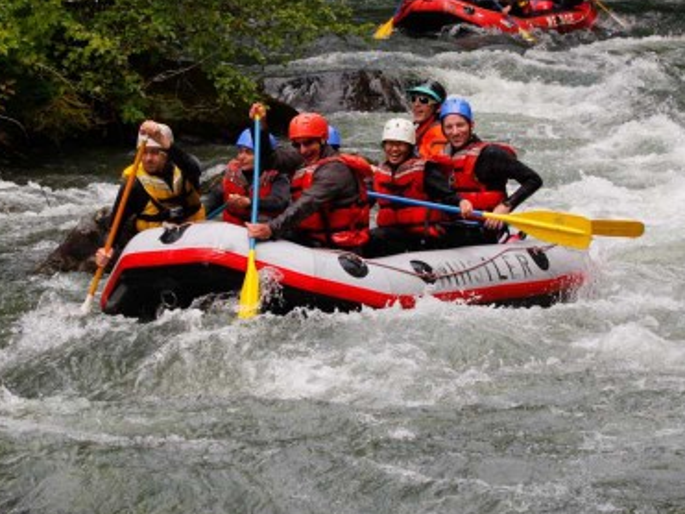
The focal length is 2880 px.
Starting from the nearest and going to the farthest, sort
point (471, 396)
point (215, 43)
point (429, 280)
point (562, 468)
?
point (562, 468) → point (471, 396) → point (429, 280) → point (215, 43)

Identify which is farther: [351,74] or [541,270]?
[351,74]

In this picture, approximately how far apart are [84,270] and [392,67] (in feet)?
50.2

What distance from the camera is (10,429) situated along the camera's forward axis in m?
12.0

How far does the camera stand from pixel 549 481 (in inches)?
430

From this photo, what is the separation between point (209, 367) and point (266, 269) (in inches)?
43.2

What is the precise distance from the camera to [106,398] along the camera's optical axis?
13608 mm

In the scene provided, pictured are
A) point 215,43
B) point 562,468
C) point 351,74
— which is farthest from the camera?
point 351,74

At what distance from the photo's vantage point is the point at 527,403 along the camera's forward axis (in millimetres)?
13031

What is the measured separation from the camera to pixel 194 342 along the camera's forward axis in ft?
48.5

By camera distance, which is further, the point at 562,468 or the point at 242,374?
the point at 242,374

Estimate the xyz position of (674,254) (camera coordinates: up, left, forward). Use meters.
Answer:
(0.02, -2.22, 19.35)

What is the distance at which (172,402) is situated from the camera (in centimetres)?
1330

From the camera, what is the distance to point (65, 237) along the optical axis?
19.3m

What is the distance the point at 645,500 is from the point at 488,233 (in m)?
7.17

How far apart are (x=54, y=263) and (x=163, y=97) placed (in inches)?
315

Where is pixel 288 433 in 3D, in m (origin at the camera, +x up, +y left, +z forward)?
(-0.74, 0.22, 12.12)

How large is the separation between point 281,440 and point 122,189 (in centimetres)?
548

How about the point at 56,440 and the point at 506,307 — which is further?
the point at 506,307

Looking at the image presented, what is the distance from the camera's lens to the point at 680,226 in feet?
68.2

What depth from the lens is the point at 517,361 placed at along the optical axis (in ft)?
47.5

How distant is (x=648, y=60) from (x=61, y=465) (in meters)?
23.3

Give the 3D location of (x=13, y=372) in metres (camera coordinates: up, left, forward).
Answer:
(-0.58, 1.65, 14.47)
